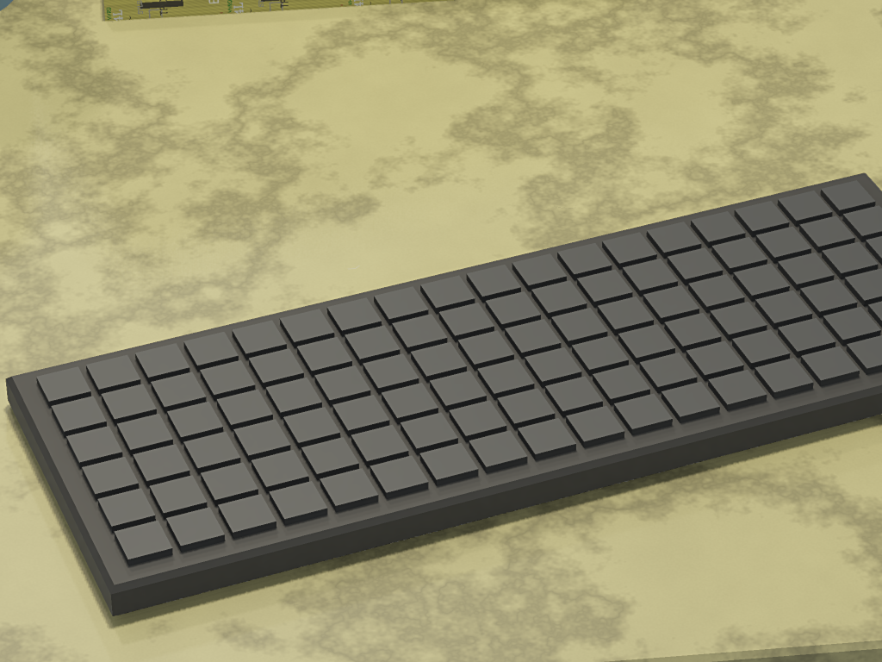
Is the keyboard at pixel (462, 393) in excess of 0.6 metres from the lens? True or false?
true

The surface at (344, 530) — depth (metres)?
~1.157 metres

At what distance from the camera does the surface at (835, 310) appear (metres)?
~1.255 metres

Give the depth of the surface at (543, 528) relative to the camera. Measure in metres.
~1.177 metres

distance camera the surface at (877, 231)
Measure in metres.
~1.294 metres

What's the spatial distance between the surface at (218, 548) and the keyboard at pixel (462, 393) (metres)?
~0.119 metres

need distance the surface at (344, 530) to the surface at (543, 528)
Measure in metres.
~0.073 metres

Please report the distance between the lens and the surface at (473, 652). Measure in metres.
~1.126 metres

